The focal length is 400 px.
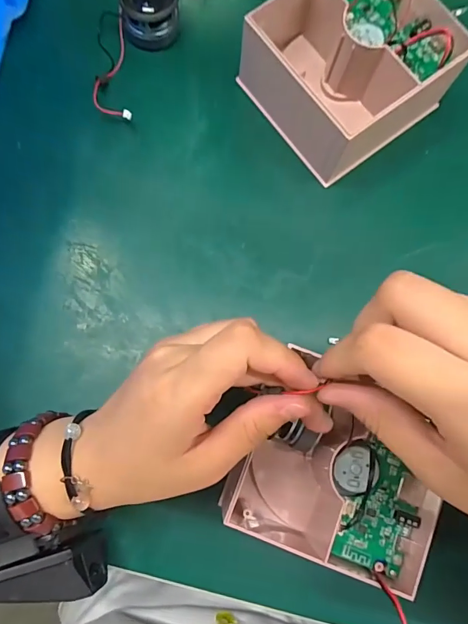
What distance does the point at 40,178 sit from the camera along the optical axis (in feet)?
0.929

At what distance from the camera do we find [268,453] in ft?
0.794

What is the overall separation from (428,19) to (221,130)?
0.141 m

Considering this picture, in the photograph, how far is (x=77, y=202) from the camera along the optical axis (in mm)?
284

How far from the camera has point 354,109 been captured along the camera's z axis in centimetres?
29.6

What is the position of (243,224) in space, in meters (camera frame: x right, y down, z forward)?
(0.005, -0.057, 0.284)

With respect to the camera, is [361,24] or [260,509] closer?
[260,509]

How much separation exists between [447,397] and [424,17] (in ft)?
0.870

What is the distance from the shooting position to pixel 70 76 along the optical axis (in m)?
0.296

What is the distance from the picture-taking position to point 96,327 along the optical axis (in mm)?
264

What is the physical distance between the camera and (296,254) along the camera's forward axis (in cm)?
28.1

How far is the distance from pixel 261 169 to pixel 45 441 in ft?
0.733

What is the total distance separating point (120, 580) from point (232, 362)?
0.319 metres

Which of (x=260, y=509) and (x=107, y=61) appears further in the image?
(x=107, y=61)

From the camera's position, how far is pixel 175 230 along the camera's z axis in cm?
28.2

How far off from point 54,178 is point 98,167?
3.1cm

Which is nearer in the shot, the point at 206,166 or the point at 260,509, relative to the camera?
the point at 260,509

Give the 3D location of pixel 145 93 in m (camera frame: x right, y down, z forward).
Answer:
(-0.064, -0.153, 0.303)

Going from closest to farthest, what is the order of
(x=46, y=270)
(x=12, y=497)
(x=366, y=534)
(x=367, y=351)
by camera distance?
(x=367, y=351) < (x=12, y=497) < (x=366, y=534) < (x=46, y=270)

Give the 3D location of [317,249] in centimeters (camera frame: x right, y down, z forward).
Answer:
(5.5, -4.0, 28.5)

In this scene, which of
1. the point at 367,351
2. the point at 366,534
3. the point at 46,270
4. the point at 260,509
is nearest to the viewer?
the point at 367,351

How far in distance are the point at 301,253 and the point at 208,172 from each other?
8.6 cm

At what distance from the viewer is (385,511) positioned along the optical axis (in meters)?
0.215
